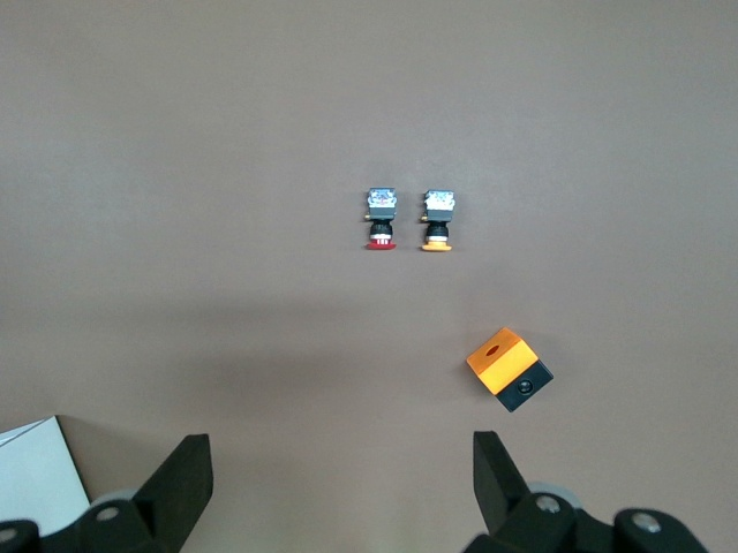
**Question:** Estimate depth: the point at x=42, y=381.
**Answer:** Looks like 62.3 centimeters.

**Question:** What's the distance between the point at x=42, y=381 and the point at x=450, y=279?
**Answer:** Approximately 59.0 centimeters.

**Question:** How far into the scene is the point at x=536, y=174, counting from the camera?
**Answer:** Somewhere near 59.4 centimeters.

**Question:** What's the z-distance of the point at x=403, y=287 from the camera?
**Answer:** 61.0 centimeters.

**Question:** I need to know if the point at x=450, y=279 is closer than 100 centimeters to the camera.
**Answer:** yes

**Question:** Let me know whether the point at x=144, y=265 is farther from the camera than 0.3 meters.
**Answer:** yes

